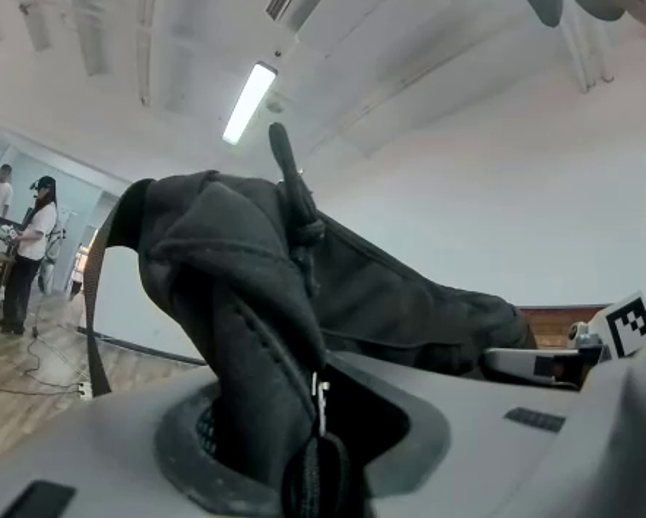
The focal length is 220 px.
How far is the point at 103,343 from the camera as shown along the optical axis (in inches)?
73.90

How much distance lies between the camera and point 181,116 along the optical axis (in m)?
2.414

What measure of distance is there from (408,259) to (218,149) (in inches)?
117.64

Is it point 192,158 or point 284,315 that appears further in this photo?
point 192,158

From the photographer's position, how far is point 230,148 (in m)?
2.825

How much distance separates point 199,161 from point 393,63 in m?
2.702

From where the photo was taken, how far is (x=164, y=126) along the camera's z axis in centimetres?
230.7

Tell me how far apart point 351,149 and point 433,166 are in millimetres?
1057

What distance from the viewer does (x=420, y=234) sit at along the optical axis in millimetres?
1618

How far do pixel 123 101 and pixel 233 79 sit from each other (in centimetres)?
181.2

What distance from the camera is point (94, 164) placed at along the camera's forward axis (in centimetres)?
177.3

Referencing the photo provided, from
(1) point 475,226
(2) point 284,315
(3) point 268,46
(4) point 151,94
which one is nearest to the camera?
(2) point 284,315

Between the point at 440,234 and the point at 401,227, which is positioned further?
the point at 401,227

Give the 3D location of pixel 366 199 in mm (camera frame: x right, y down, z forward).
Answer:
(447, -600, 2203)

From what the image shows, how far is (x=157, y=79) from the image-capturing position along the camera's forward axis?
174.4cm

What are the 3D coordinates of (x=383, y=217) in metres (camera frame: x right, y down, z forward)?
(0.550, -0.370, 1.955)

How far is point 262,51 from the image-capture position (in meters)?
1.531

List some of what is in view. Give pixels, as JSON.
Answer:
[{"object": "black fabric", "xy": [260, 356]}]
